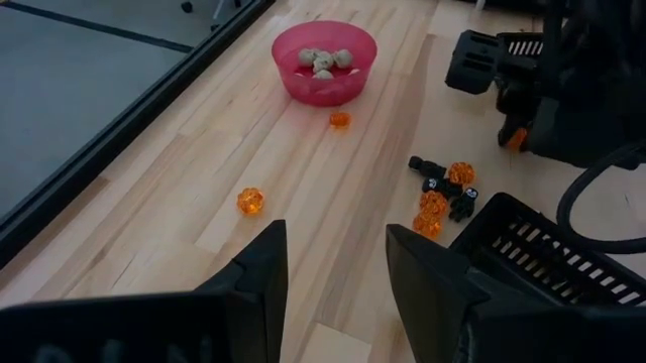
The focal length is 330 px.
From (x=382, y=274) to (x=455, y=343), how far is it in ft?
0.638

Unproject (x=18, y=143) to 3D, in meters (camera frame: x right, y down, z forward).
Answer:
(-1.416, -0.189, 1.495)

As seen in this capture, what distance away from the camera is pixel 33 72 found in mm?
1815

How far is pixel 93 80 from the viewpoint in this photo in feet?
5.811

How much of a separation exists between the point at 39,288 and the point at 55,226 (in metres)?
0.057

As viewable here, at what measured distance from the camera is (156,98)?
366 millimetres

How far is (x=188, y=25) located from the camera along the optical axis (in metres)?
2.089

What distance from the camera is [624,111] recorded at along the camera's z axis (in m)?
0.157

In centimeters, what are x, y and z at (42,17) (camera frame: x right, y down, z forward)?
(-189.2, -112.1, 217.3)

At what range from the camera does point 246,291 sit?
60mm

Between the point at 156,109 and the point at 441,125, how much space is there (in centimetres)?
31.6

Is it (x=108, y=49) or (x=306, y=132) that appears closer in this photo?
(x=306, y=132)

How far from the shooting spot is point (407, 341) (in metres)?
0.228

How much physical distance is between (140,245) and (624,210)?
0.422 m

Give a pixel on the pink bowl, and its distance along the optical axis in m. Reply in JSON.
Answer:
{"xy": [323, 63], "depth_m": 0.392}

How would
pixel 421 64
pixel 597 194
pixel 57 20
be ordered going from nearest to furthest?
pixel 597 194
pixel 421 64
pixel 57 20

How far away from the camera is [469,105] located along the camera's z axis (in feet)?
1.219

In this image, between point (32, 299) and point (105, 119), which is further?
point (105, 119)
